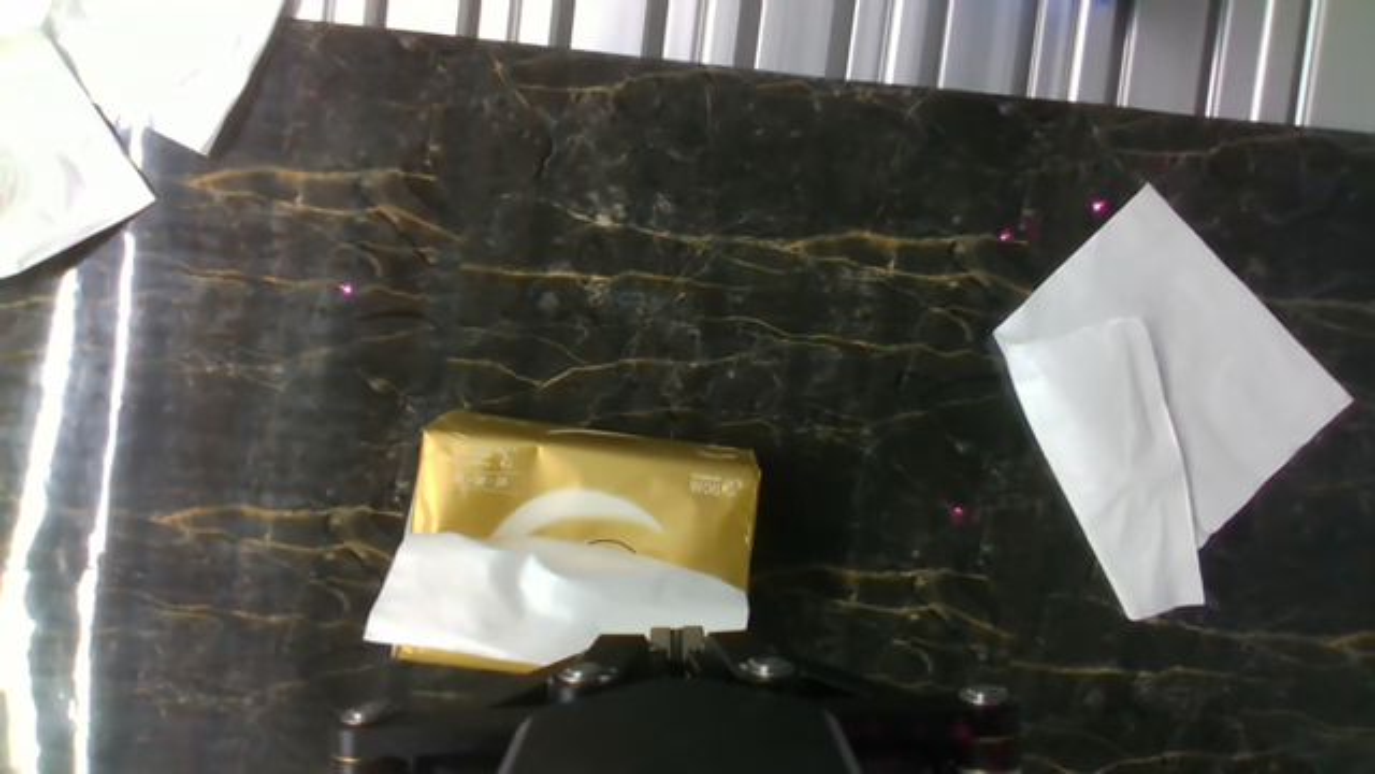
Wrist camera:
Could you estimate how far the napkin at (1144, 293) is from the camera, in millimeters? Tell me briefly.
From the viewpoint of this photo, the napkin at (1144, 293) is 423 millimeters away.

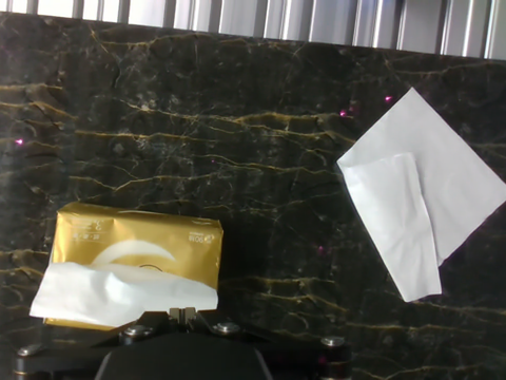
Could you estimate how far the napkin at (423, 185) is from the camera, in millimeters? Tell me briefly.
From the viewpoint of this photo, the napkin at (423, 185) is 424 millimeters away.

